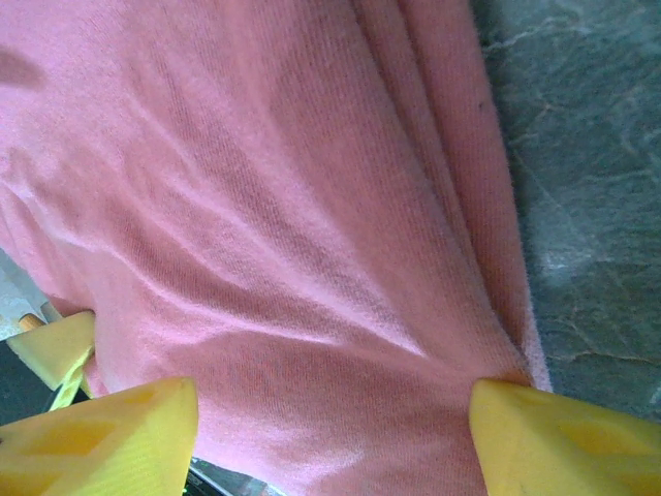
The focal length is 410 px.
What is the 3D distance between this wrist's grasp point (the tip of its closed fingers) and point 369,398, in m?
0.024

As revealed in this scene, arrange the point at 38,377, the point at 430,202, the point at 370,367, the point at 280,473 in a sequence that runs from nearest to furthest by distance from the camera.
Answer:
the point at 430,202 < the point at 370,367 < the point at 280,473 < the point at 38,377

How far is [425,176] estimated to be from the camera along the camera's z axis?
77mm

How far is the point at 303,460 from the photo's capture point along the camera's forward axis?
0.461ft

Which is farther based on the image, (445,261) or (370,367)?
(370,367)

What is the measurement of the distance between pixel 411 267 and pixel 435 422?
0.048 meters

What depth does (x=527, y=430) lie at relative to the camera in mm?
69

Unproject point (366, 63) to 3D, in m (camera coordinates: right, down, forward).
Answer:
(0.006, -0.032, 0.071)

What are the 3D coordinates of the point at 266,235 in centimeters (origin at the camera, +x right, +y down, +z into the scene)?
(-1.7, -0.2, 10.4)

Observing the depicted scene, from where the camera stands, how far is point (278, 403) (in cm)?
13.3

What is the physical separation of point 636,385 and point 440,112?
6.7 cm

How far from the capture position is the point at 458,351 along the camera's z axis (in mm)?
90

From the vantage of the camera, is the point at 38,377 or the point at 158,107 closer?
the point at 158,107

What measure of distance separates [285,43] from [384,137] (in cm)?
2.6

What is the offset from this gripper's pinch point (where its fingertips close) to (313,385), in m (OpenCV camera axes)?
(-0.007, 0.008, 0.029)

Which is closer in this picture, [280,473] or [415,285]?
[415,285]

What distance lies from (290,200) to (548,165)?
0.054 meters

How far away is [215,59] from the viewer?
92 mm

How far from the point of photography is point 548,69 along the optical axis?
0.198 feet

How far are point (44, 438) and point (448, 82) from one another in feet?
0.298

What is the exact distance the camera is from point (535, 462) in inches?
2.60

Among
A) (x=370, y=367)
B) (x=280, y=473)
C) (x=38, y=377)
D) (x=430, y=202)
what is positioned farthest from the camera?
(x=38, y=377)

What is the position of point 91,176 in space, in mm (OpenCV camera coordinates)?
(-95, -27, 156)

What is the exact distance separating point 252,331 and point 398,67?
0.308ft

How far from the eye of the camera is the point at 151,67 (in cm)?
10.8

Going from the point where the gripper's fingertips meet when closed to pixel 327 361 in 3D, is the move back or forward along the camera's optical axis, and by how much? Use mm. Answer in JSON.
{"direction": "forward", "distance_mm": 25}

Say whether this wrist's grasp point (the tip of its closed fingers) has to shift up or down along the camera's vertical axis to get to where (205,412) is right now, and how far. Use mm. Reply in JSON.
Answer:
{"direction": "down", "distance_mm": 32}
